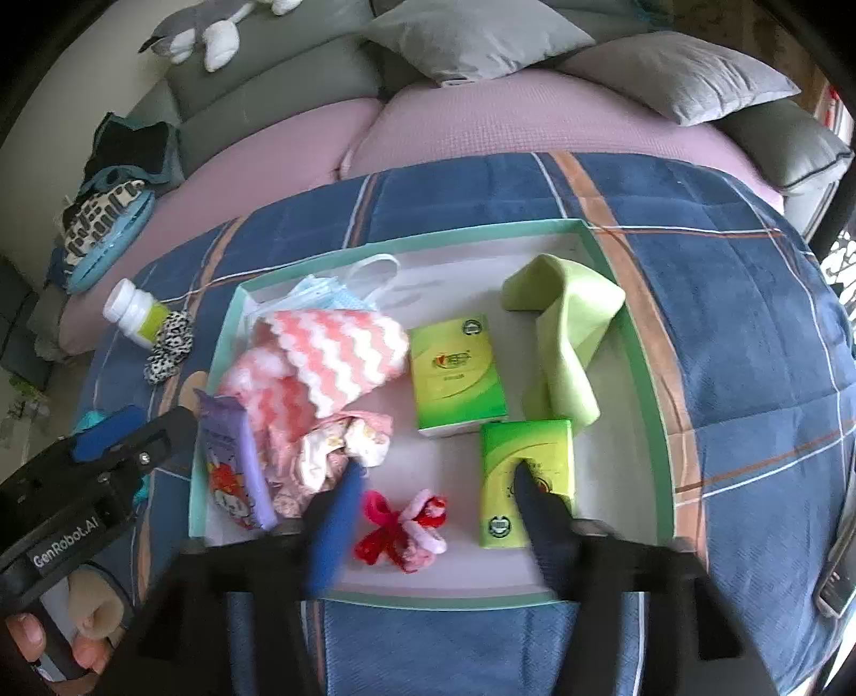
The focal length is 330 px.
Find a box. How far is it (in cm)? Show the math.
Pixel: (453, 368)
Endpoints: (443, 322), (465, 432)
Span in the image = √((465 - 443)² + (432 - 322)²) = 112 px
True span ≈ 6.4 cm
Distance from the camera = focal length · true span / span in the image = 330 · 6.4 / 112 = 18.9 cm
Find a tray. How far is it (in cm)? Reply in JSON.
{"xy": [453, 274], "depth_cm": 23.6}
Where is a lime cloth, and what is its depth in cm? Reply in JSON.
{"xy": [578, 303], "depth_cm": 14.2}
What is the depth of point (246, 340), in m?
0.256
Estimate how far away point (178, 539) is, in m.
0.190
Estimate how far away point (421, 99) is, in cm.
44.8
